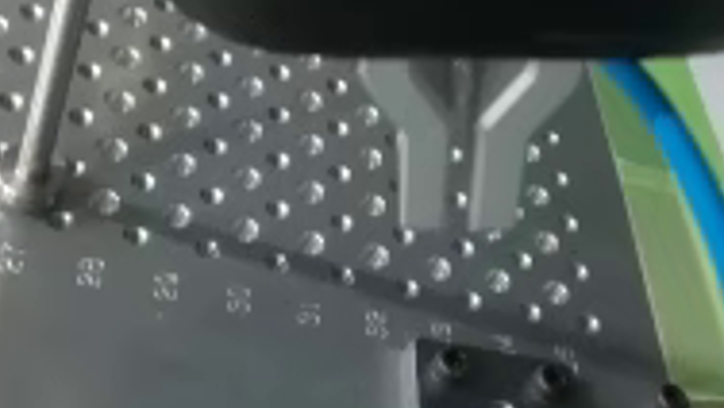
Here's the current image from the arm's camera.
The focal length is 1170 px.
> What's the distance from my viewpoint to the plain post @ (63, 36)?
Around 276 mm.
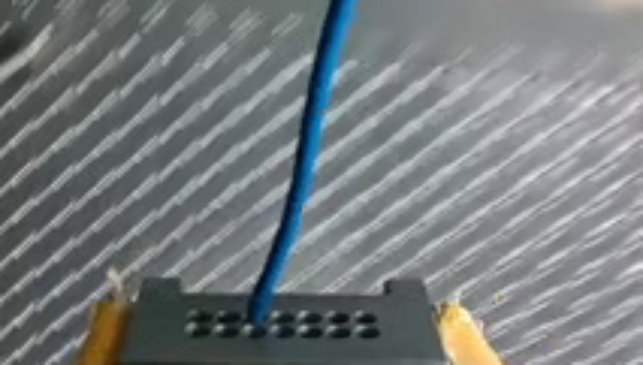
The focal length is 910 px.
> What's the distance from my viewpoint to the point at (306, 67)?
Around 424 mm.
